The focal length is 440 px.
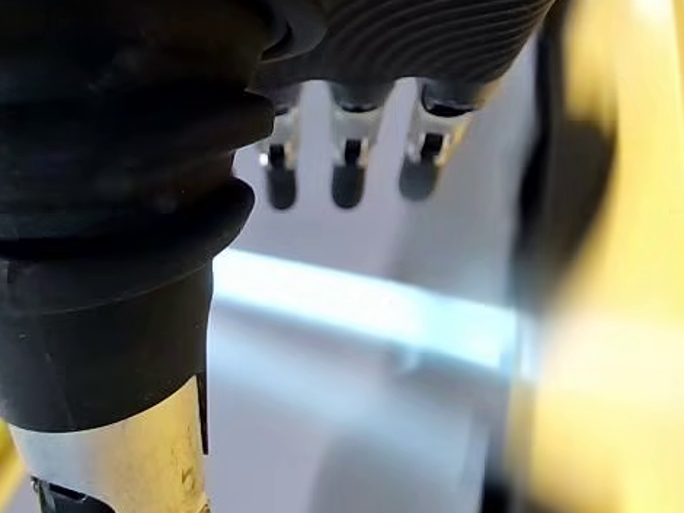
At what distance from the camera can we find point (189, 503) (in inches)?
3.99

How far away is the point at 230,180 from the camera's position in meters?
0.075

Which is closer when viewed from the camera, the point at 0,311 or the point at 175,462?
the point at 0,311

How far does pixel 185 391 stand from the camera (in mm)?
92

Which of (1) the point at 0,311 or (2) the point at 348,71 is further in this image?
(2) the point at 348,71

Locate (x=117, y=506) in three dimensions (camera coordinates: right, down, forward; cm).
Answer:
(-5.0, 5.6, 9.3)

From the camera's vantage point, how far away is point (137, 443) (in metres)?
0.090

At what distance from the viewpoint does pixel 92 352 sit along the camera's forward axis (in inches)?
2.89

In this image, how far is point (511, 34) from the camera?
0.325ft

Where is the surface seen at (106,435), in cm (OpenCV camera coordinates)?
(-4.9, 3.7, 8.6)

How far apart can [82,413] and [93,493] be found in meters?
0.024

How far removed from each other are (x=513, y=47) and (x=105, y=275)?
9.9 centimetres

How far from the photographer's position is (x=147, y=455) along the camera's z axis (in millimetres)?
92

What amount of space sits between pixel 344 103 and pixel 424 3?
6.4 centimetres

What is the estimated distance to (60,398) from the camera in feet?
0.254

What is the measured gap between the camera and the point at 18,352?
0.068 metres

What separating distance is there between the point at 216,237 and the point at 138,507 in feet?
0.231

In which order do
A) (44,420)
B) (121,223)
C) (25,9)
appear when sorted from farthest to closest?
(44,420)
(121,223)
(25,9)

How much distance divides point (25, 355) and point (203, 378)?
0.041 metres

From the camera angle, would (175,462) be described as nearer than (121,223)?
No

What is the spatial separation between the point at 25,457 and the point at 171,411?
0.033 m

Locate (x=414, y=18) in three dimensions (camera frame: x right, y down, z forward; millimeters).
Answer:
(14, -47, 89)

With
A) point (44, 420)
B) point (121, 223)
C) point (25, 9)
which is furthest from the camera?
point (44, 420)
